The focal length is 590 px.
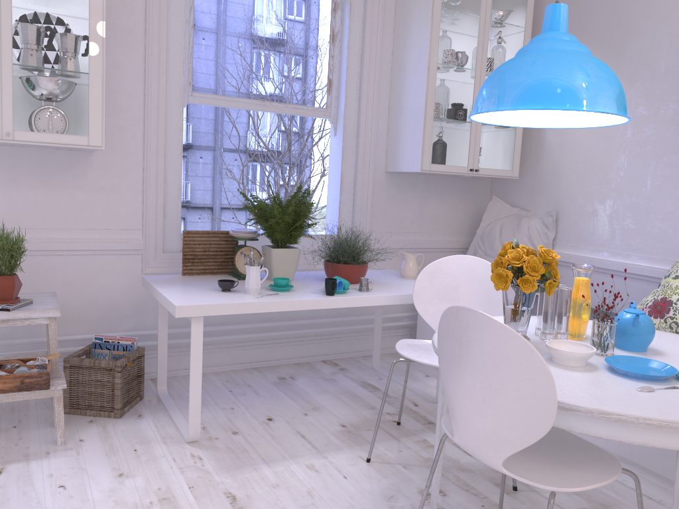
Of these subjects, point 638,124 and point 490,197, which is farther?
point 490,197

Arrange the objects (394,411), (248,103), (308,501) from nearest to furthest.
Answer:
(308,501), (394,411), (248,103)

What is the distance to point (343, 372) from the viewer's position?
3583 millimetres

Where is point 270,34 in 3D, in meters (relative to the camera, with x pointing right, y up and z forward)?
(-0.42, 1.34, 3.58)

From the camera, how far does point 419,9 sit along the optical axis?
357 cm

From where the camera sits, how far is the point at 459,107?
12.0ft

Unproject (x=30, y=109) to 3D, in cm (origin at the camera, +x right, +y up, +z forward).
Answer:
(-134, 63, 255)

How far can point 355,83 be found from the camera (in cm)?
377

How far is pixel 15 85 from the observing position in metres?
2.52

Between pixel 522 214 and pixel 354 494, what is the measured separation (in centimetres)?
254

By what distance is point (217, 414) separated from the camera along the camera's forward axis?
9.31ft

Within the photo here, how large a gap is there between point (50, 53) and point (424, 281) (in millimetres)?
1937

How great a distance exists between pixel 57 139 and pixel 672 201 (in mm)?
3107

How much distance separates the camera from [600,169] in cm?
356

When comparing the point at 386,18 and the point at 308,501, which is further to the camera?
the point at 386,18

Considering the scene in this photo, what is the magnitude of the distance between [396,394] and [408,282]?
0.63 meters

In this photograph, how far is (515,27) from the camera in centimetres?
378

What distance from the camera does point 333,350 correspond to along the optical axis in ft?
12.7

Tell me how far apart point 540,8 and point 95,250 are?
3.22 meters

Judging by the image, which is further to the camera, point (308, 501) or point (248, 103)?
point (248, 103)

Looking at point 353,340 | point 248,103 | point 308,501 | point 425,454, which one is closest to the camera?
point 308,501

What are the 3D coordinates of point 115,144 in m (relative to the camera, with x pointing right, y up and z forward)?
(-1.18, 0.58, 3.10)

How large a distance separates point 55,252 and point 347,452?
1798 millimetres
